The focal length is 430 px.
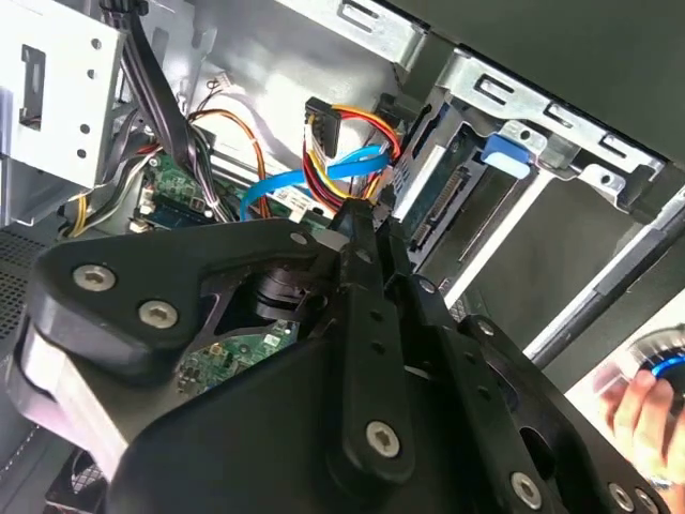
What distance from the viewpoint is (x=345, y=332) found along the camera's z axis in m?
0.082

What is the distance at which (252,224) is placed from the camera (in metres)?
0.107

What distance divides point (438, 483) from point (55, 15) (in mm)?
167

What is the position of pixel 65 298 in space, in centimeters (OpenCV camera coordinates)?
(-4.1, 0.6, 6.3)

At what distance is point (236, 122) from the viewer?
299mm

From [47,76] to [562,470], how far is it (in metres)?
0.187

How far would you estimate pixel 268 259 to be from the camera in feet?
0.329

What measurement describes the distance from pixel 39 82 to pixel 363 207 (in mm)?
119

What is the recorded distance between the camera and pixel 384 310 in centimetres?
9.4

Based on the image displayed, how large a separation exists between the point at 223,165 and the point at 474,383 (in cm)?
27.5

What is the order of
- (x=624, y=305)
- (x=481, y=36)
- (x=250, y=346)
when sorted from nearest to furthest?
(x=481, y=36) < (x=624, y=305) < (x=250, y=346)

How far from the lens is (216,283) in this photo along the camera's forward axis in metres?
0.089

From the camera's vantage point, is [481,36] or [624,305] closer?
[481,36]

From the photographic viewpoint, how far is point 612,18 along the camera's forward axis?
0.380 feet

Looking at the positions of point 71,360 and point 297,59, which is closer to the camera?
point 71,360

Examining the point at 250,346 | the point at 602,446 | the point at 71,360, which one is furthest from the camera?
the point at 250,346

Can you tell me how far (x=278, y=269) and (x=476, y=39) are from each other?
85 mm

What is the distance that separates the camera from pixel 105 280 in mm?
70

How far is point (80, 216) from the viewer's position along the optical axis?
311 mm

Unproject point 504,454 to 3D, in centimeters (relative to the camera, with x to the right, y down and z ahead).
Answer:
(2.7, 3.3, 7.0)

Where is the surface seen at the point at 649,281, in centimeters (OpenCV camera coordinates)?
(11.4, 1.0, 15.5)

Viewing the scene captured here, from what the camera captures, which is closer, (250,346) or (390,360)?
(390,360)

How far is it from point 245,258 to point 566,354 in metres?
0.148
